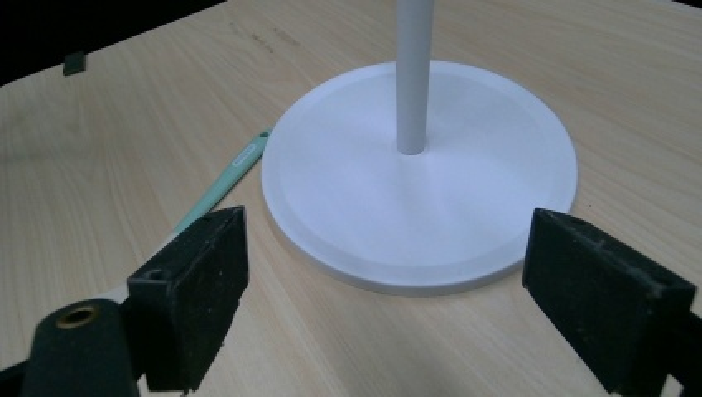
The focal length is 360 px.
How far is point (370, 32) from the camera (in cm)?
37.0
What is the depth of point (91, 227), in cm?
24.8
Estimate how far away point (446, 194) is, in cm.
22.2
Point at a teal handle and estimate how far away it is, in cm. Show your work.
Location: (247, 157)
Edge pixels: (175, 234), (269, 134)
Size in the image = sqrt((269 - 175)^2 + (234 - 134)^2) = 137 px
True size: about 10.0 cm
Distance from the camera = focal length * true size / size in the image = 360 * 10.0 / 137 = 26.3 cm
